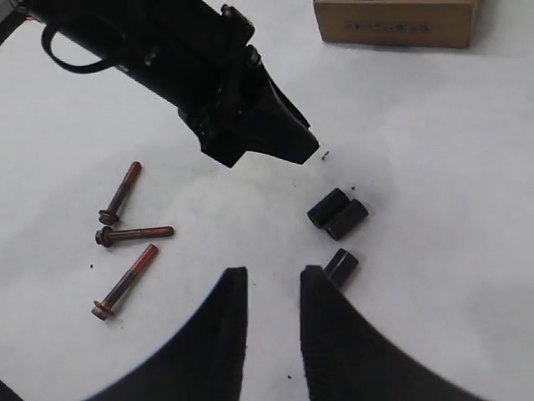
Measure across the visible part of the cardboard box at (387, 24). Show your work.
Real span ≈ 14.9 cm
Opposite edges: (318, 24), (473, 24)
Span in the image = 473 - 318 = 155 px
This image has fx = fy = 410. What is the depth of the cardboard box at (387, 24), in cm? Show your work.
Distance = focal length × real span / span in the image = 410 × 14.9 / 155 = 39.4 cm
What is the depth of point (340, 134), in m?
0.381
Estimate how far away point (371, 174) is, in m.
0.350
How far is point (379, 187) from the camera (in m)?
0.341
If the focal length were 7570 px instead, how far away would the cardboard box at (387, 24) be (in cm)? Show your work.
Distance = focal length × real span / span in the image = 7570 × 14.9 / 155 = 727.7 cm
